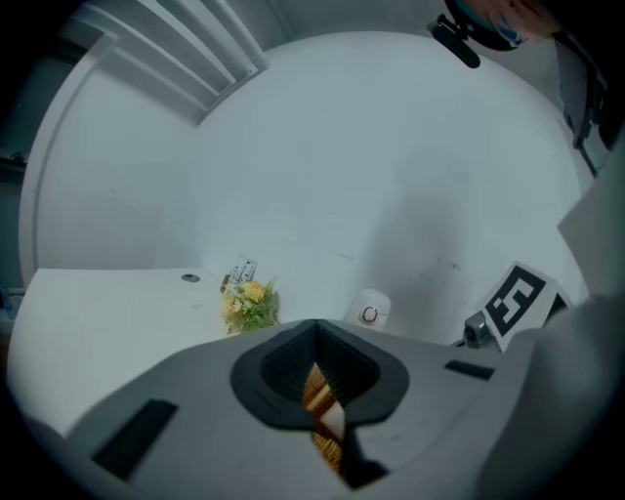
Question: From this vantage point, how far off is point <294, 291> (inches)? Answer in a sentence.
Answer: Relative to the camera, point <294, 291> sits at a depth of 15 inches.

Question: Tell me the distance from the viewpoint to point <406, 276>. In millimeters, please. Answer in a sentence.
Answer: The camera is separated from point <406, 276> by 306 millimeters.

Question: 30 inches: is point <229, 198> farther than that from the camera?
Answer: Nope

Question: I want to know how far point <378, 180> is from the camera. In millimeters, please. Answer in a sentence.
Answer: From the viewpoint of this photo, point <378, 180> is 342 millimeters away.

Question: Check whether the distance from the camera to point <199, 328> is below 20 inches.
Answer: Yep

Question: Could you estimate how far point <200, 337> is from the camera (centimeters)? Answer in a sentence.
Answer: Relative to the camera, point <200, 337> sits at a depth of 23 centimeters.

